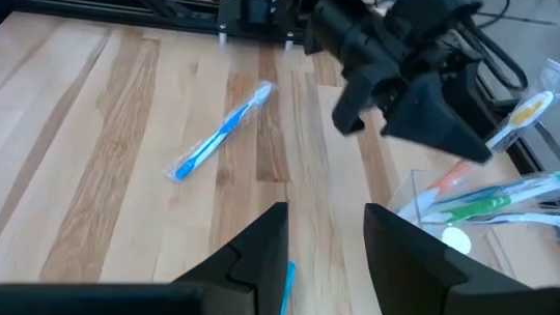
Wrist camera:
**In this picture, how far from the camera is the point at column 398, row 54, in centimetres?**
26.8 cm

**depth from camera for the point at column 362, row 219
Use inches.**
14.3 in

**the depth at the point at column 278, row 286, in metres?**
0.082 m

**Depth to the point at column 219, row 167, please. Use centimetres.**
38.1 cm

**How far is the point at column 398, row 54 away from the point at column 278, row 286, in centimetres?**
23.9 cm

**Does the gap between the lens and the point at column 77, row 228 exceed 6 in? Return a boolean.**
true

